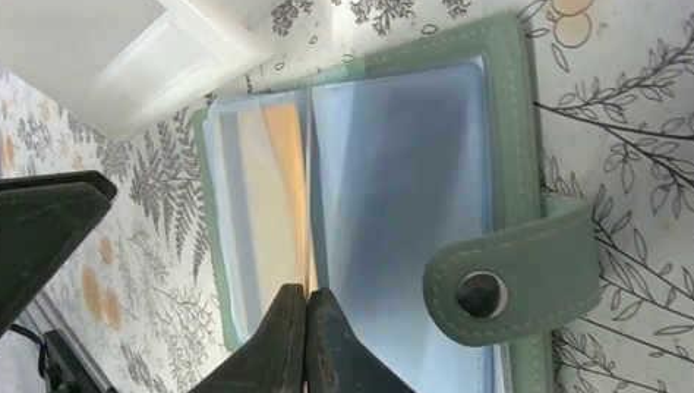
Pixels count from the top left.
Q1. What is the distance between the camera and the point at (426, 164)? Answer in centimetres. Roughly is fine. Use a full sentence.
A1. The point at (426, 164) appears at a camera distance of 17cm.

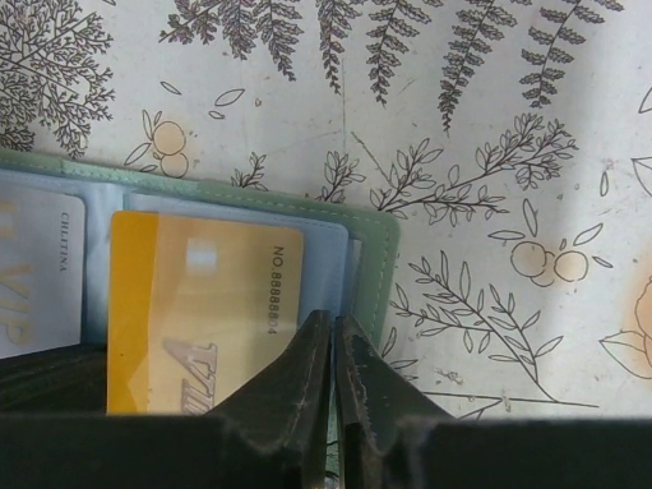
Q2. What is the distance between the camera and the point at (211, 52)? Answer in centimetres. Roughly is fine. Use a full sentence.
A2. The point at (211, 52) appears at a camera distance of 15cm.

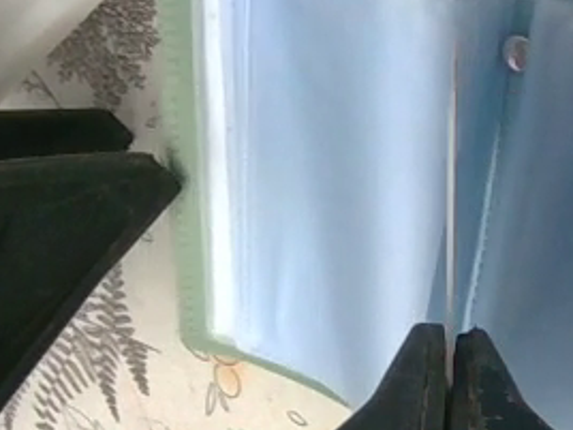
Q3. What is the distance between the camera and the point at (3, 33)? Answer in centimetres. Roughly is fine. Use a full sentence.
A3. The point at (3, 33) appears at a camera distance of 23cm.

